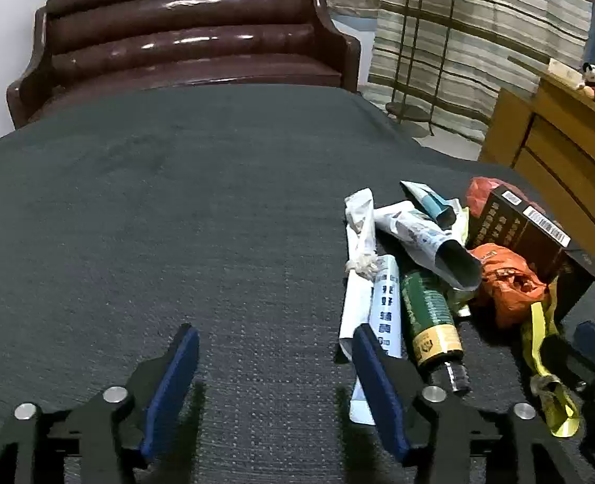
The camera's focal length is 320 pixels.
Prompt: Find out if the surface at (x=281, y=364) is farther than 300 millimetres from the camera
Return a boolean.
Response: False

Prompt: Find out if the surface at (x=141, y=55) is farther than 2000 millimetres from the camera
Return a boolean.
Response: False

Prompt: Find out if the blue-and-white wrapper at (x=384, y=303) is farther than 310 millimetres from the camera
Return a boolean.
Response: False

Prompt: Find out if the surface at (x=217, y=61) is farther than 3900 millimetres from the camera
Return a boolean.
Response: False

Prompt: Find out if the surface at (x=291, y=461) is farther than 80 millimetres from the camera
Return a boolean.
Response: True

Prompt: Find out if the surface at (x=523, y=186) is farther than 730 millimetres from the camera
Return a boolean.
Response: False

